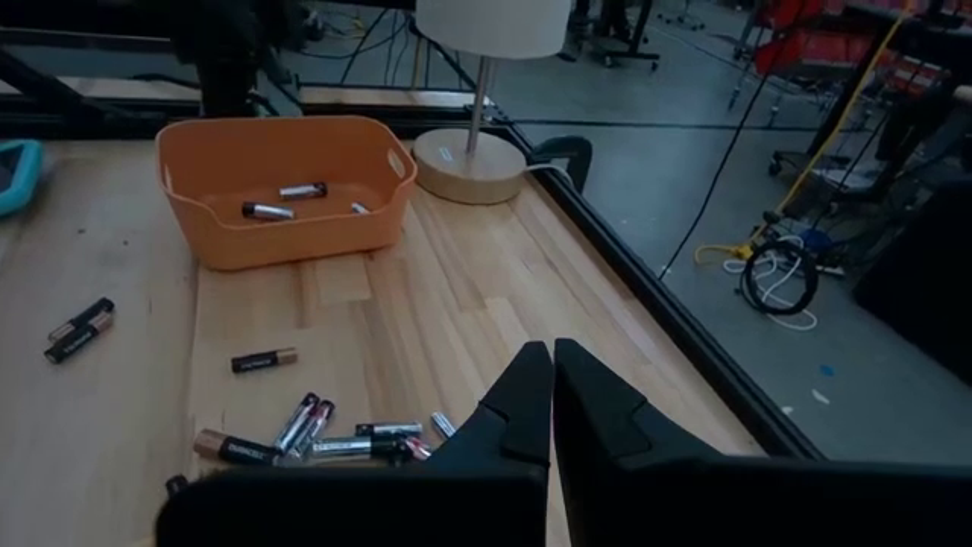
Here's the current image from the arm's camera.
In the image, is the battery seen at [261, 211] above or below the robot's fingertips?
Above
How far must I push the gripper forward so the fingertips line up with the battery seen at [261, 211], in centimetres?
About 36.9 cm
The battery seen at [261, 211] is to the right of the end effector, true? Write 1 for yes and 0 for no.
0
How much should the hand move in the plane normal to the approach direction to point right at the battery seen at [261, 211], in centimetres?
23.2 cm left and 5.3 cm down
